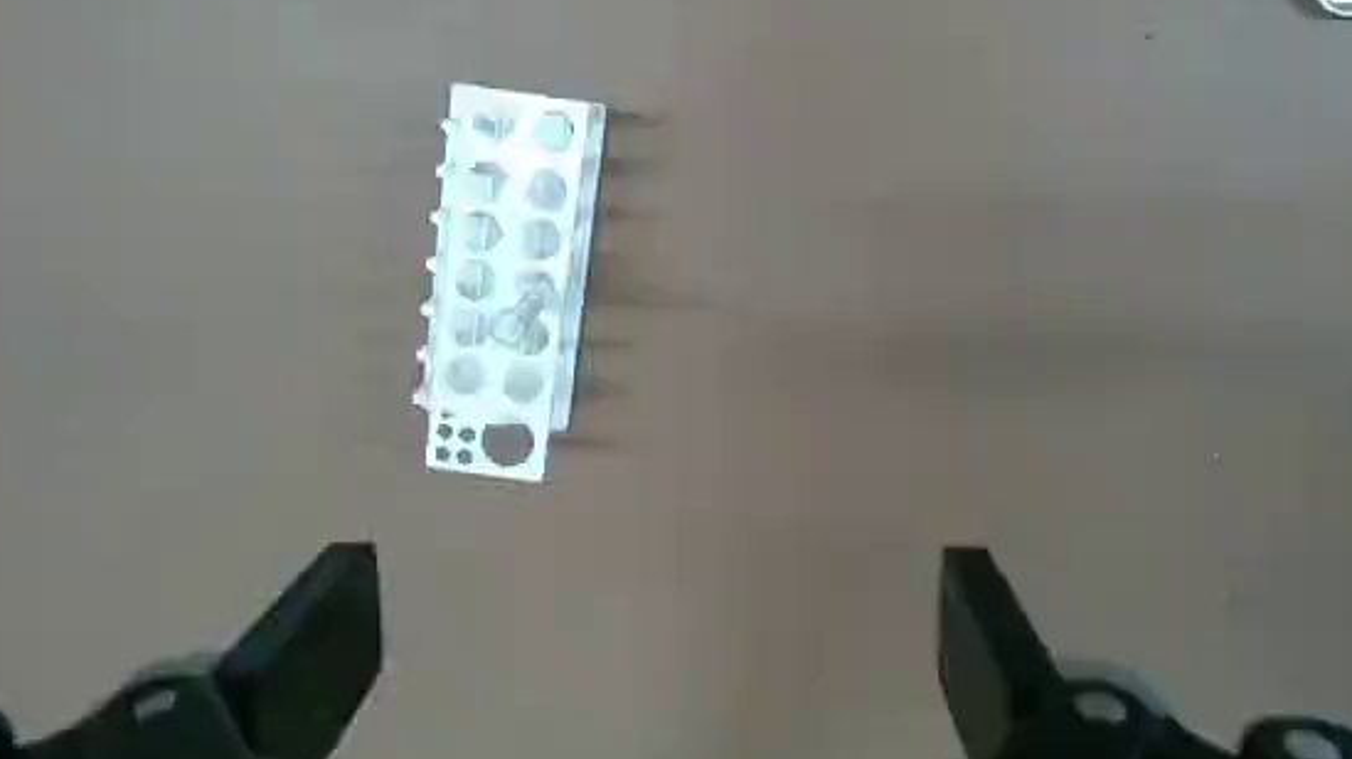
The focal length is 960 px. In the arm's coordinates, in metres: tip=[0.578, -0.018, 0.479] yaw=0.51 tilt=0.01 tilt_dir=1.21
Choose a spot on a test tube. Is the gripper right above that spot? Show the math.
Test tube: pixel (523, 328)
Going straight down, the gripper lands at: (708, 241)
Error right in the picture: about -0.105 m
Error up in the picture: about -0.040 m
Picture right, in the arm's axes = (cos(yaw), sin(yaw)) = (cos(0.51), sin(0.51)) = (0.873, 0.488)
Picture up, in the arm's axes = (-sin(yaw), cos(yaw)) = (-0.488, 0.873)
Move = error right * picture right + error up * picture up = -0.105 * (0.873, 0.488) + (-0.040) * (-0.488, 0.873) = (-0.072, -0.086) m
New position = tip + move = (0.578, -0.018) + (-0.072, -0.086) = (0.506, -0.104) m
Distance to move = sqrt((-0.072)^2 + (-0.086)^2) = 0.112 m
Lined up (within 0.02 m)? 0.112 >= 0.02, so no
